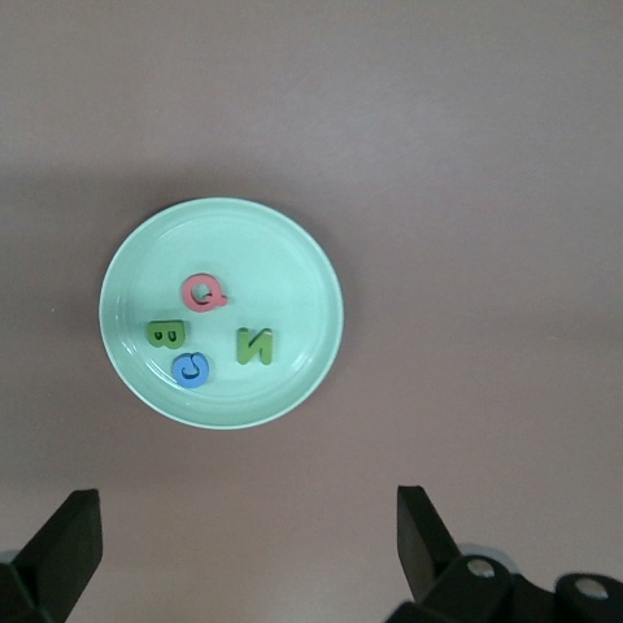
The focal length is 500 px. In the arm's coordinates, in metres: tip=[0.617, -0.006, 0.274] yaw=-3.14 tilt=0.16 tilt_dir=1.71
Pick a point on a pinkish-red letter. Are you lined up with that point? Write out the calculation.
Pinkish-red letter: at (205, 293)
Where the gripper would land: (258, 295)
Gap right in the picture ≈ -0.044 m
Gap up in the picture ≈ 0.003 m
Picture right, in the arm's axes = (cos(yaw), sin(yaw)) = (cos(-3.14), sin(-3.14)) = (-1.000, -0.002)
Picture up, in the arm's axes = (-sin(yaw), cos(yaw)) = (0.002, -1.000)
Move = gap right × picture right + gap up × picture up = -0.044 × (-1.000, -0.002) + 0.003 × (0.002, -1.000) = (0.044, -0.003) m
Goal = tip + move = (0.617, -0.006) + (0.044, -0.003) = (0.661, -0.009) m
Length of the move = √(0.044² + (-0.003)²) = 0.044 m
Lined up (within 0.02 m)? 0.044 ≥ 0.02, so no
